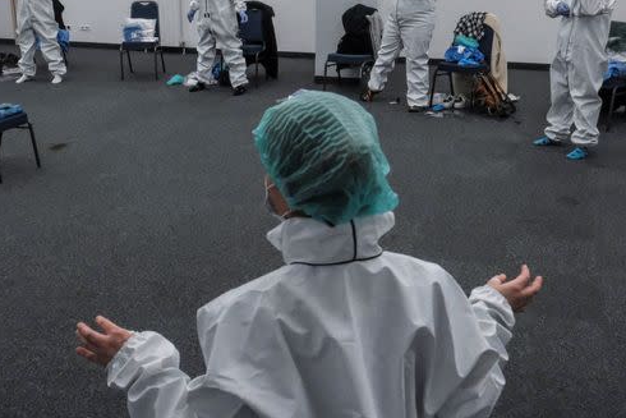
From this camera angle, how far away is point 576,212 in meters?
4.08

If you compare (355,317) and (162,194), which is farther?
(162,194)

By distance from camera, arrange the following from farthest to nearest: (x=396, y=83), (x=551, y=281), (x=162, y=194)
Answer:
(x=396, y=83), (x=162, y=194), (x=551, y=281)

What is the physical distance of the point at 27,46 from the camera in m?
7.13

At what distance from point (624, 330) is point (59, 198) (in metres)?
3.06

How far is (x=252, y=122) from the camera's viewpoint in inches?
230

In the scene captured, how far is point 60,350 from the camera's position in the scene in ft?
8.64

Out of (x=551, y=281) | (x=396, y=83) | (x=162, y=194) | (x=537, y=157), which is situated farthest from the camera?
(x=396, y=83)

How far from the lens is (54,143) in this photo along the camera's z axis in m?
5.18

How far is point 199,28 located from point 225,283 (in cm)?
434

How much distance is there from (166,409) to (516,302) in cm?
66

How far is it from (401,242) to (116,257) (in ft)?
4.66

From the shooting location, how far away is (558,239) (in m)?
3.72

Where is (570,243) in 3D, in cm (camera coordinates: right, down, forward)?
(130, 17, 367)

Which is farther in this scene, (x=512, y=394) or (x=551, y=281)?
(x=551, y=281)

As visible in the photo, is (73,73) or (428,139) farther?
(73,73)

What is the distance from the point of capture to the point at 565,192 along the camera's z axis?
4.39m

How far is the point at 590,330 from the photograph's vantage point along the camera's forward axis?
9.38ft

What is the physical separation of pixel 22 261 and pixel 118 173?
1.35 meters

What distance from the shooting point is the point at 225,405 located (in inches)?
36.1

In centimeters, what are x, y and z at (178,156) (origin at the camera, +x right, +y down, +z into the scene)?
(-95, -37, 498)

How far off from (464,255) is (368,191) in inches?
105

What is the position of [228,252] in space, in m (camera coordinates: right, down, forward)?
(-0.42, 0.21, 3.50)
